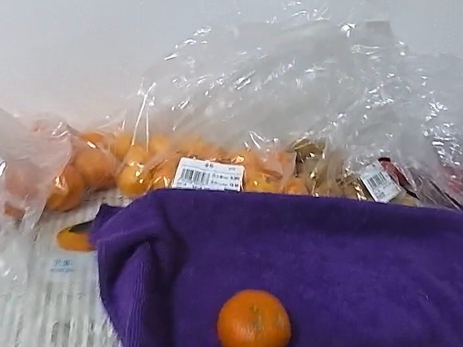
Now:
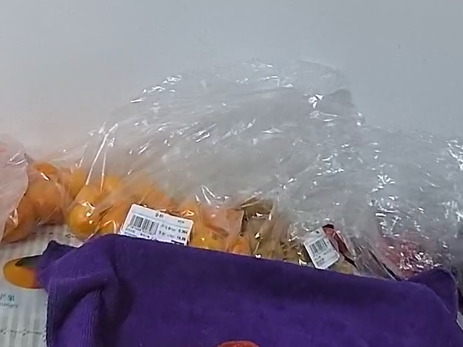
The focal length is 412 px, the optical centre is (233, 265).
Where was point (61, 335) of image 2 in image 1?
[114, 292]
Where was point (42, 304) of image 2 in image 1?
[96, 265]
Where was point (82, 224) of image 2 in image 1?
[133, 185]
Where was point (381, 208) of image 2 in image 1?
[438, 136]
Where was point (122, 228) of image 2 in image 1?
[173, 183]
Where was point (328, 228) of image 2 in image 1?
[384, 161]
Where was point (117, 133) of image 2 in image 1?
[156, 92]
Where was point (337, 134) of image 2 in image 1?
[382, 66]
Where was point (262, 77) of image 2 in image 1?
[291, 14]
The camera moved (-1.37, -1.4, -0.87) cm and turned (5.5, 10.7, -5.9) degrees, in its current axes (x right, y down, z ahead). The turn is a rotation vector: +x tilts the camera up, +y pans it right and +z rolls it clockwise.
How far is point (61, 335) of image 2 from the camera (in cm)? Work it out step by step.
Same point in image 1: (114, 292)
Lens distortion: too large to triangulate
Depth ≈ 23.0 cm
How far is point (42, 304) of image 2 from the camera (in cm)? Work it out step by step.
Same point in image 1: (96, 265)
Lens distortion: too large to triangulate
Depth ≈ 27.1 cm
